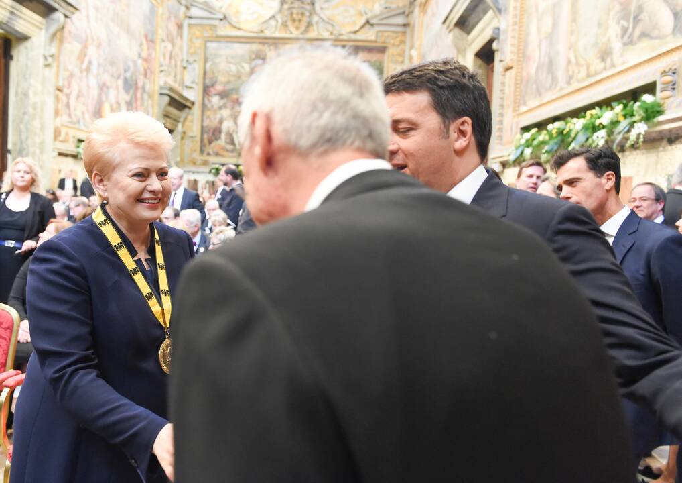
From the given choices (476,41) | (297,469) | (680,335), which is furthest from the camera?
(476,41)

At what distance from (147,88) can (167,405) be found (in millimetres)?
18842

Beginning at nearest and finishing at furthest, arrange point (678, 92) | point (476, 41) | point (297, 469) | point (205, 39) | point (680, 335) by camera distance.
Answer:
1. point (297, 469)
2. point (680, 335)
3. point (678, 92)
4. point (476, 41)
5. point (205, 39)

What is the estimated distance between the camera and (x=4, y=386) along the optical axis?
3746mm

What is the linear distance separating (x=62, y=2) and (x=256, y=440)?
548 inches

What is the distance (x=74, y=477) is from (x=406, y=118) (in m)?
1.51

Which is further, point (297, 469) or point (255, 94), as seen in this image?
point (255, 94)

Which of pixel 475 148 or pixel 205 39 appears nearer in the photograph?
pixel 475 148

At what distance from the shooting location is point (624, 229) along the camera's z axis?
3.51 meters

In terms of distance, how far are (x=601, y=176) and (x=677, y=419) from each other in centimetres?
231

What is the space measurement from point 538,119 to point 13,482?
29.8 ft

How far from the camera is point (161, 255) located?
2361 millimetres

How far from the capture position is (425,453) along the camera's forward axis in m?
0.79

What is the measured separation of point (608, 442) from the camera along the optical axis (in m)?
0.92

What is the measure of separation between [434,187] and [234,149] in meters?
22.6

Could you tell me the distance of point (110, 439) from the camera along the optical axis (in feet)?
6.28

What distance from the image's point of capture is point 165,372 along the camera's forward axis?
7.03ft

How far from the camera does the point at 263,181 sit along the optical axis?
1.00 metres

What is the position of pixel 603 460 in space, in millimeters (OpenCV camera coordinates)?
(362, 302, 914)

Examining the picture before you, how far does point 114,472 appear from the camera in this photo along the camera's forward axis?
6.74ft

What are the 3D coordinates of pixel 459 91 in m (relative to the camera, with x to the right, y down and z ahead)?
(0.37, -0.47, 2.07)

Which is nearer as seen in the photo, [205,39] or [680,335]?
[680,335]

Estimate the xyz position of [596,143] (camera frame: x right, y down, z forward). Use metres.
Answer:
(2.59, -0.99, 6.72)
